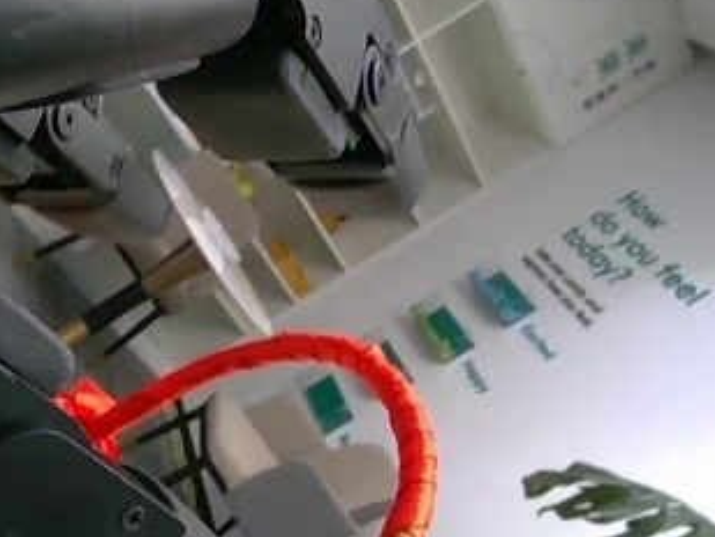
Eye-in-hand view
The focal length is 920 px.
1. Going by depth from the camera, is pixel (618, 12) the nearer one relative to pixel (697, 378)?
no
2. Going by depth from the camera, is pixel (618, 452) the nearer one relative to pixel (325, 146)?
no
3. Going by depth from the camera, is pixel (526, 146) the nearer one relative to pixel (209, 461)?
no
4. Length of the straight line joining pixel (526, 146) and pixel (697, 378) in meters?
Best guess: 1.47m.
5. How far apart, point to point, are pixel (572, 84) and pixel (618, 452) in meters?
Just about 1.69m.
6. the depth at pixel (572, 84) in meters?
4.09m.
